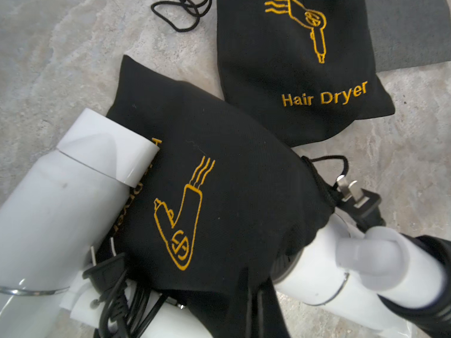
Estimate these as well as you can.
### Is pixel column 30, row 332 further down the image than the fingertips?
yes

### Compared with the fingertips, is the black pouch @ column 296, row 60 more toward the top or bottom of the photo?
top

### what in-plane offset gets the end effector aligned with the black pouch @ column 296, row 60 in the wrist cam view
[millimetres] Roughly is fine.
right 40 millimetres, up 84 millimetres

